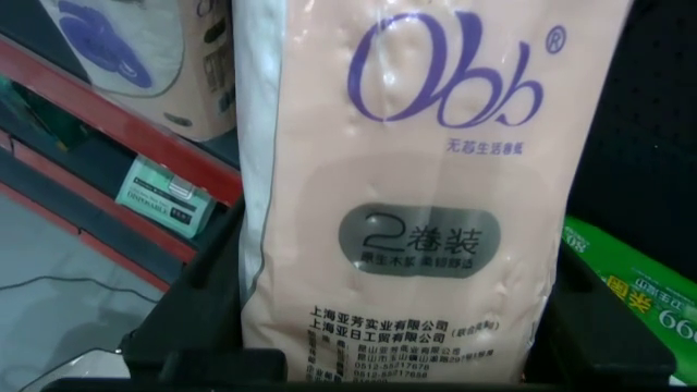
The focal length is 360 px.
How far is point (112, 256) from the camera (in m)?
1.019
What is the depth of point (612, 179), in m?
0.453
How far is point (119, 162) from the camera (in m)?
0.752
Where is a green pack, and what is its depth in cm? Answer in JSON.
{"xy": [156, 194], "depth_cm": 69.9}
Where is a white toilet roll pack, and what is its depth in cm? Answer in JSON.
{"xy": [150, 45], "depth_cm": 25.1}
